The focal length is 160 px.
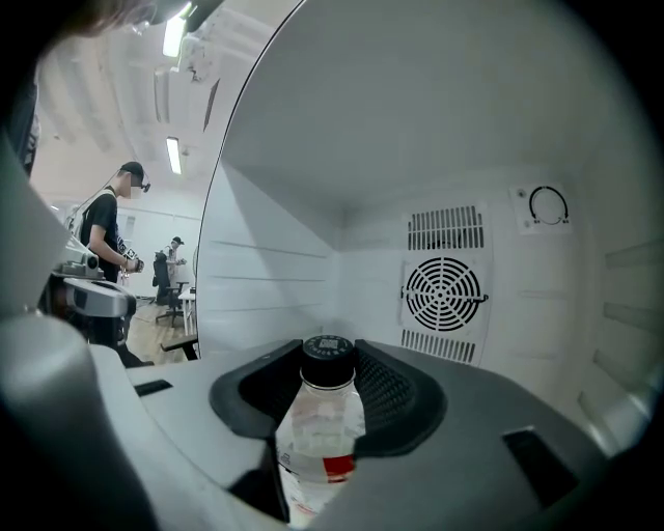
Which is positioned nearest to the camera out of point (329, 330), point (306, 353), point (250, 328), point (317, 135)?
point (306, 353)

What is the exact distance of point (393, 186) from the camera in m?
0.171

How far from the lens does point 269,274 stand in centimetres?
20.1

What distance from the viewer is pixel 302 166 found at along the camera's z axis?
15.8 centimetres

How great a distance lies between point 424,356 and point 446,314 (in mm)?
61

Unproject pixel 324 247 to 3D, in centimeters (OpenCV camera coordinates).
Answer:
(-1.2, -2.8, 26.2)

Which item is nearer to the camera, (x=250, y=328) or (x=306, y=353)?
(x=306, y=353)

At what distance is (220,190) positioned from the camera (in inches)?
6.15

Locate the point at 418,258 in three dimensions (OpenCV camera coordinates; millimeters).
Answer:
(108, -6, 179)

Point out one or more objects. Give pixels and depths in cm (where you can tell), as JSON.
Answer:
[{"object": "red label", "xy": [338, 468]}, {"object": "back wall", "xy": [444, 292], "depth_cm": 14.8}]

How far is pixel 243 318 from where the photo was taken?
0.178 m

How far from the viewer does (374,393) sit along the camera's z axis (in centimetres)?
7.1

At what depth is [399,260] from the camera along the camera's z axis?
0.199 metres

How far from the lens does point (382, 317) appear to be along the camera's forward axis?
8.34 inches

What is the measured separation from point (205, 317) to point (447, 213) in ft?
1.020

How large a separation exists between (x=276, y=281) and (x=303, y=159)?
0.513ft

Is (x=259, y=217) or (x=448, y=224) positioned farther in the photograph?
(x=259, y=217)

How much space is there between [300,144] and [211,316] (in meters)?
0.212
